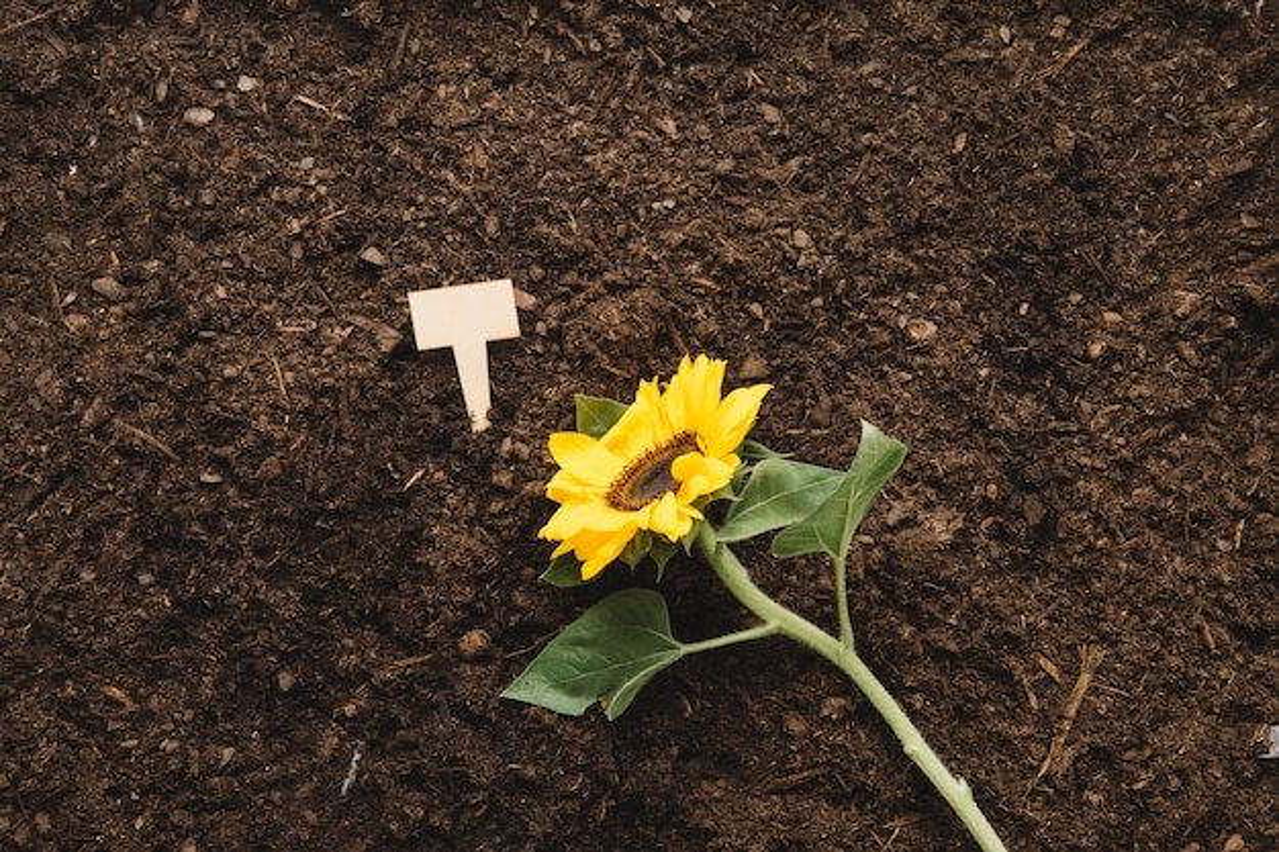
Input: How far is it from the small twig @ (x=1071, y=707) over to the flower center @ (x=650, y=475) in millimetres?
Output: 278
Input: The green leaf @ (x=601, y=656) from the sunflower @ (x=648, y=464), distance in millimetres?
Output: 110
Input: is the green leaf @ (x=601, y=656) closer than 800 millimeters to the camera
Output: No.
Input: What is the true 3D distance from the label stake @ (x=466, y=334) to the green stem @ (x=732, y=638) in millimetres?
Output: 230
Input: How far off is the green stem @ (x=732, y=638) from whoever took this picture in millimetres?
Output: 1100
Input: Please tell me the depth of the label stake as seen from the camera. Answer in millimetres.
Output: 1156
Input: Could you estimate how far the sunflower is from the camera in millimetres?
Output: 1087
